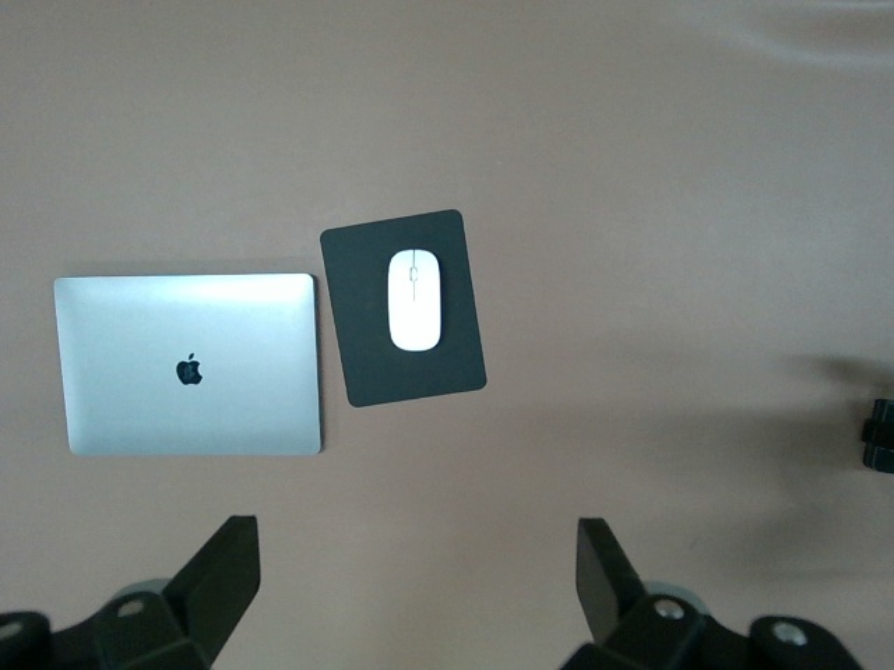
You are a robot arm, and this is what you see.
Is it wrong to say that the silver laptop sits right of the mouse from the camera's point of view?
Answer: yes
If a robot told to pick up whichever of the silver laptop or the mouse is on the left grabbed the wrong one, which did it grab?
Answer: the mouse
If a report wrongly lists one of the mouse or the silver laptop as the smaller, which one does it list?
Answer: the silver laptop
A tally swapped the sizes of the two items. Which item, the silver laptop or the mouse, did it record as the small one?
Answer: the silver laptop
